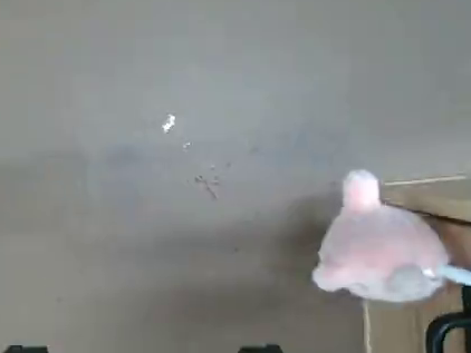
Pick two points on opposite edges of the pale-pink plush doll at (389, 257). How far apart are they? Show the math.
Actual span ≈ 6.9 cm
Edges: (357, 294), (423, 221)
Apparent span = √((423 - 357)² + (294 - 221)²) = 98 px
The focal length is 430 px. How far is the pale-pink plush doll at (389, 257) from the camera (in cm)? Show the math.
Distance from the camera = focal length · actual span / apparent span = 430 · 6.9 / 98 = 30.3 cm
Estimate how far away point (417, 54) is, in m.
0.51
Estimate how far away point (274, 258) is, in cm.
55.2
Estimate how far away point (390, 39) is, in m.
0.51
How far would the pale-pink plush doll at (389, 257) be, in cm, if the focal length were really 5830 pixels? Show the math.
Distance from the camera = focal length · actual span / apparent span = 5830 · 6.9 / 98 = 410.5 cm
